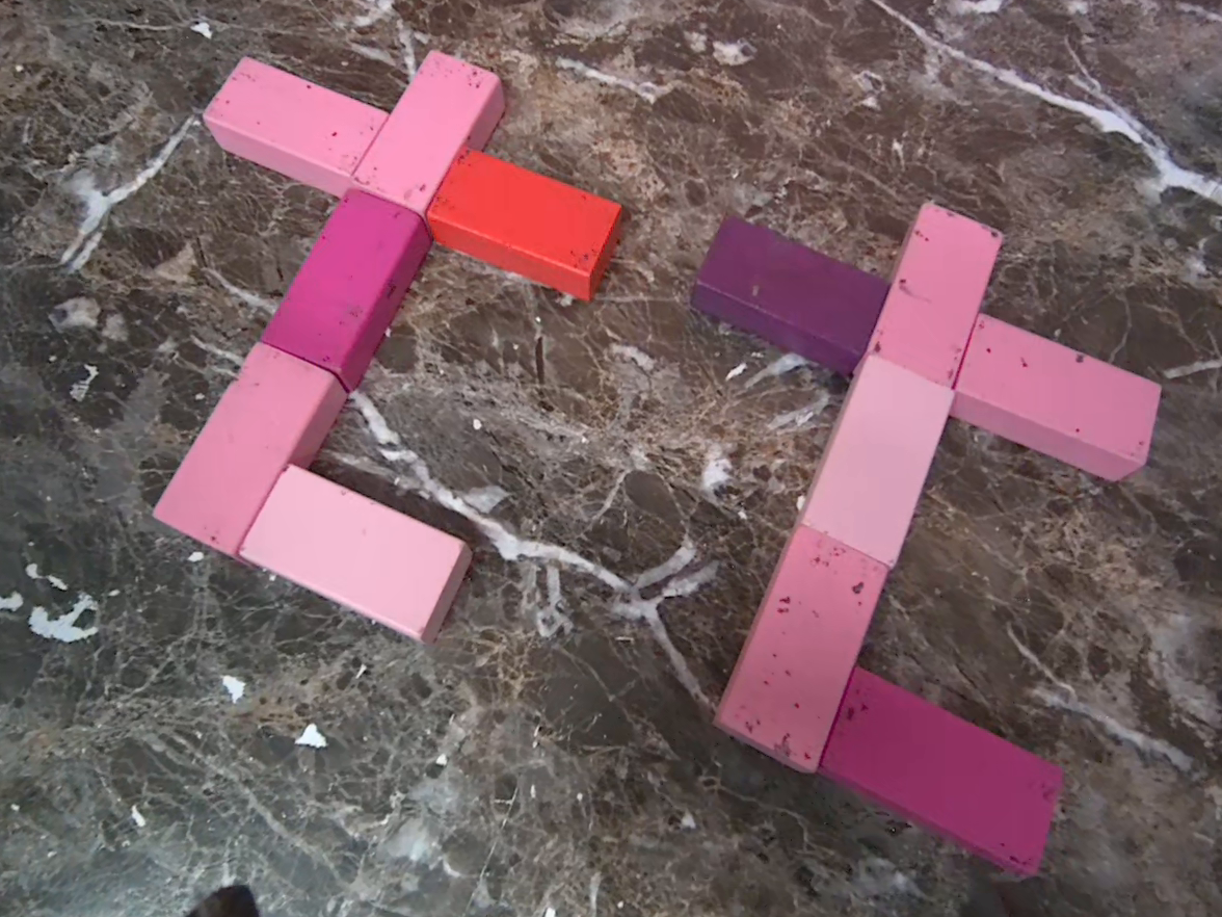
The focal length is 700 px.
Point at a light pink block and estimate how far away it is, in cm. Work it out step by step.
Location: (1045, 395)
Opposite edges: (964, 363), (1150, 438)
Size in pixels = sqrt((1150 - 964)**2 + (438 - 363)**2) = 201 px
Real size ~ 6.0 cm
Depth = focal length * real size / size in pixels = 700 * 6.0 / 201 = 20.9 cm
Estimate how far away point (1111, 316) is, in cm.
24.6
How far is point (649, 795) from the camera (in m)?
0.201
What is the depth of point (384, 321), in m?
0.236
